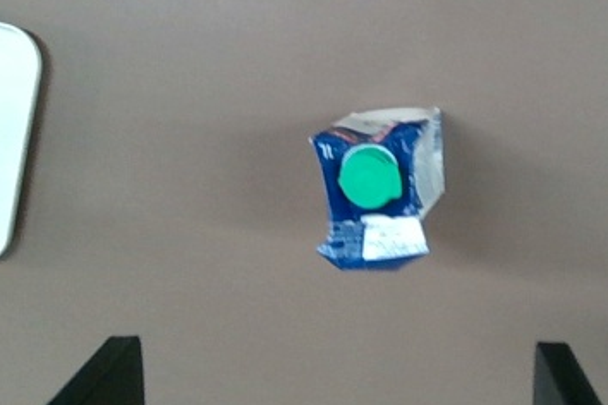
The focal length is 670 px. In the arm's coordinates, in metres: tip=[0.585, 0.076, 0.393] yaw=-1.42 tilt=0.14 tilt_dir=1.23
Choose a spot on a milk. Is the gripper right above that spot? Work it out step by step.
Milk: pixel (375, 187)
Where the gripper would land: (410, 206)
Error right in the image ≈ -0.018 m
Error up in the image ≈ 0.011 m
Image right, in the arm's axes = (cos(yaw), sin(yaw)) = (cos(-1.42), sin(-1.42)) = (0.150, -0.989)
Image up, in the arm's axes = (-sin(yaw), cos(yaw)) = (0.989, 0.150)
Move = error right × image right + error up × image up = -0.018 × (0.150, -0.989) + 0.011 × (0.989, 0.150) = (0.008, 0.019) m
Goal = tip + move = (0.585, 0.076) + (0.008, 0.019) = (0.593, 0.095) m
Length of the move = √(0.008² + 0.019²) = 0.021 m
Lined up (within 0.02 m)? 0.021 ≥ 0.02, so no
